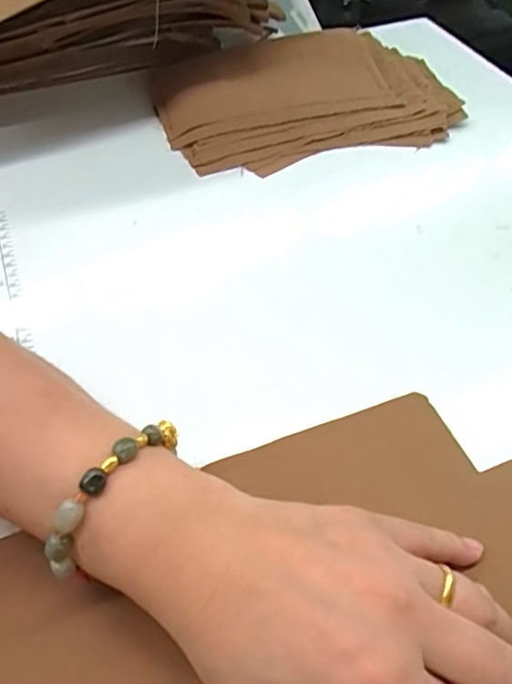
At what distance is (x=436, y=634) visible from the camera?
18.4cm

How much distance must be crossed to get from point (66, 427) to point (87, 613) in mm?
82

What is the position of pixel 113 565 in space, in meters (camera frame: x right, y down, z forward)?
(-0.055, 0.086, 0.204)

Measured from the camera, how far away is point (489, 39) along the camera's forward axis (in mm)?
1711

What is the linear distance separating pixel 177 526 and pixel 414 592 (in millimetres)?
90

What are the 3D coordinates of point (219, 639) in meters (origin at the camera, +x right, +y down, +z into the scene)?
(-0.013, 0.106, 0.189)

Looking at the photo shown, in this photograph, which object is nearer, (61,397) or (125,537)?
(125,537)

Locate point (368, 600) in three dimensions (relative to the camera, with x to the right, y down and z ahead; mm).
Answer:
(39, 89, 184)

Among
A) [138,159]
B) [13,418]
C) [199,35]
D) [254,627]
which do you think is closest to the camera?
[254,627]

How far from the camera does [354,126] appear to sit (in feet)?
1.487

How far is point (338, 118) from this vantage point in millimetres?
454

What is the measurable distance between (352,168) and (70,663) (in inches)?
15.42

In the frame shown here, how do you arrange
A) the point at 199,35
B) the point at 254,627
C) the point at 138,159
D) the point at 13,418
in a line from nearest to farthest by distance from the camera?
the point at 254,627 < the point at 13,418 < the point at 138,159 < the point at 199,35

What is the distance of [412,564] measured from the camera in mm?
203

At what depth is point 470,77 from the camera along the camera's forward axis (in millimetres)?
522

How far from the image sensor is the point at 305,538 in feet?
0.678

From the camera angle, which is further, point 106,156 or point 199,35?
point 199,35

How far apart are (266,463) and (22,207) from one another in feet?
0.882

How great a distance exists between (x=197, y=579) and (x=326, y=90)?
418mm

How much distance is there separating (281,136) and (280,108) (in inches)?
1.16

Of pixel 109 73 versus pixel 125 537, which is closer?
pixel 125 537

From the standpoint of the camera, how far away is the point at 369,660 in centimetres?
17.3

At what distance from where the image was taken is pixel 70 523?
20.5 centimetres
